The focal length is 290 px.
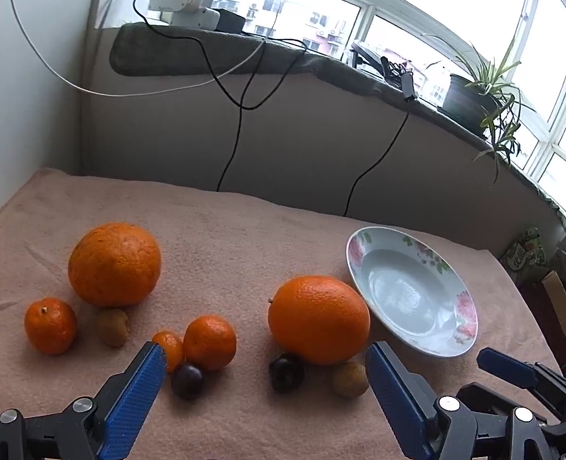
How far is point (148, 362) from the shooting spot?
90mm

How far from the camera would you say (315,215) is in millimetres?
381

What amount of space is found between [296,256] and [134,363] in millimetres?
224

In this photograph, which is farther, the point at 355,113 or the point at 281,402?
the point at 355,113

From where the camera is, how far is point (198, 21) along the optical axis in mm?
351

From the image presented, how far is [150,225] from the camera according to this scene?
0.267 m

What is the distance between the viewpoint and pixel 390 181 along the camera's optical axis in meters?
0.540

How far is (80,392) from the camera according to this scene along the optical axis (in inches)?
5.01

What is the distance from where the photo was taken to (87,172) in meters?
0.433

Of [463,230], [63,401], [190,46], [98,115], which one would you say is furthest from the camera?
[463,230]

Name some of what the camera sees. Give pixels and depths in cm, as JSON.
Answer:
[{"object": "small brown fruit", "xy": [349, 380], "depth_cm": 18.1}]

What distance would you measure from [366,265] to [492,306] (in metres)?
0.255

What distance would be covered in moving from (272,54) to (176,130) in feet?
0.623

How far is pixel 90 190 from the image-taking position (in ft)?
0.920

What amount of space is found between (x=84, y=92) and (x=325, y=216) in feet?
1.412

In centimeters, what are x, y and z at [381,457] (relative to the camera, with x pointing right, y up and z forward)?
(7.4, -15.7, 14.9)

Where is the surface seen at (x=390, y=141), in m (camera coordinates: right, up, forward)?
(0.197, 0.165, 0.489)

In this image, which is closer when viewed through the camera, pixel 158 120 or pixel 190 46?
pixel 190 46
